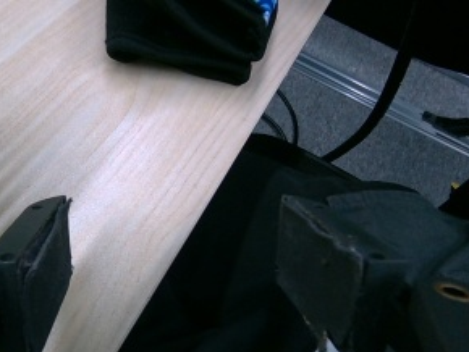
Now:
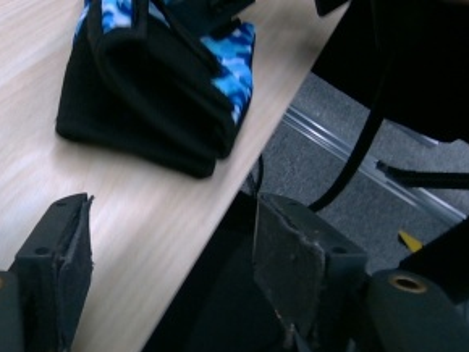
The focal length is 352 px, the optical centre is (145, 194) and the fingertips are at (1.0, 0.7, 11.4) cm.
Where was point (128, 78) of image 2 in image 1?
out of view
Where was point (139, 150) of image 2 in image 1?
[181, 62]
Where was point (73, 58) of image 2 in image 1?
out of view
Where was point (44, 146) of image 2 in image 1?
[98, 65]
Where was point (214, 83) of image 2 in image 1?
out of view
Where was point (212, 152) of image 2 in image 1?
[248, 55]
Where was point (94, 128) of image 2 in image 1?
[140, 43]
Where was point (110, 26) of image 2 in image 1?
out of view
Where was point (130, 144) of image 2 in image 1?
[172, 55]
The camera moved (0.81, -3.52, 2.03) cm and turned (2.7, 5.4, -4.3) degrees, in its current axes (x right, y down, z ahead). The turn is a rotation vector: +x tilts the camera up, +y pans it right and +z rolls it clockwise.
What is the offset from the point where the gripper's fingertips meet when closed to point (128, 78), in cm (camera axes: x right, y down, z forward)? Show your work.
In image 1: out of view, so can't triangulate
Estimated depth ≈ 13.9 cm
Right of the camera = (x - centre x) × depth / focal length = (128 - 145) × 13.9 / 352 = -0.7 cm
Down from the camera = (y - centre y) × depth / focal length = (78 - 194) × 13.9 / 352 = -4.6 cm
Offset = (right, down, depth) - fingertips = (-0.7, -4.6, 13.9) - (1.0, 0.7, 11.4) = (-1.7, -5.3, 2.5) cm
Would the fingertips close on that exact spot? no
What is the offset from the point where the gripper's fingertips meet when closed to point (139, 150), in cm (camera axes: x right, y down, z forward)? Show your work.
In image 1: (181, 62)
Lens distortion: small
With the camera's turn undone = (181, 62) rotated by (-2.7, -5.4, 4.3) degrees = (156, 83)
Disparity in y = 83 - 150 = -67 px
Pixels from centre = 83 - 194 = -111 px
Depth = (focal length × move down - pixels from centre × move ahead) / disparity = (352 × (-3.52) - (-111) × 2.03) / (-67) = (-1239.04 - (-225.33)) / (-67) = -1013.71 / (-67) = 15.1 cm
Right of the camera = (x - centre x) × depth / focal length = (139 - 145) × 15.1 / 352 = -0.3 cm
Down from the camera = (y - centre y) × depth / focal length = (150 - 194) × 15.1 / 352 = -1.9 cm
Offset = (right, down, depth) - fingertips = (-0.3, -1.9, 15.1) - (1.0, 0.7, 11.4) = (-1.3, -2.6, 3.7) cm
Would the fingertips close on that exact spot? no
